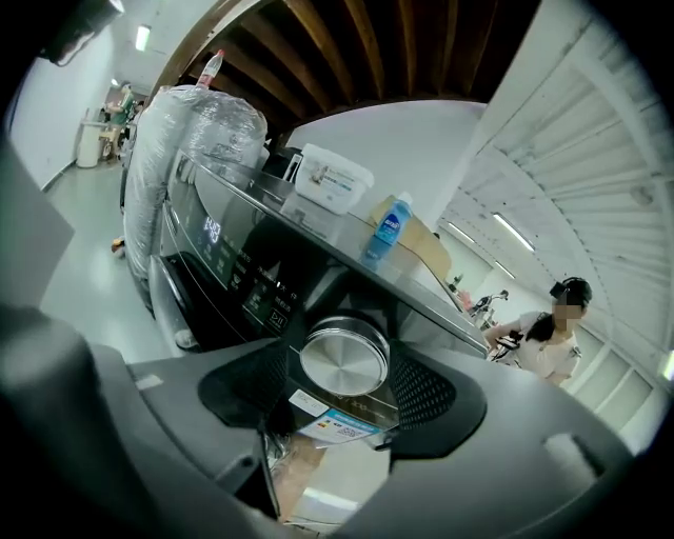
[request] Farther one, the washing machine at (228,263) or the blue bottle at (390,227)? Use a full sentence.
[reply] Looking at the washing machine at (228,263) and the blue bottle at (390,227), the one further back is the blue bottle.
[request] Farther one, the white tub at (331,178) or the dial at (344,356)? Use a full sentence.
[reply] Looking at the white tub at (331,178) and the dial at (344,356), the one further back is the white tub.
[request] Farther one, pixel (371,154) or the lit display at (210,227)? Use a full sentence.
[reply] Looking at pixel (371,154) and the lit display at (210,227), the one further back is pixel (371,154).
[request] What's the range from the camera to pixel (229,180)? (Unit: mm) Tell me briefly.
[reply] From the lens, pixel (229,180) is about 126 millimeters away.
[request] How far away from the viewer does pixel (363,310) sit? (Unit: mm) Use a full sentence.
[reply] The estimated depth of pixel (363,310) from the camera is 104 millimeters.
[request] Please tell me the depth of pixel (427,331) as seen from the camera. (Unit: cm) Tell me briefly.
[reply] Pixel (427,331) appears at a camera distance of 9.9 centimeters.
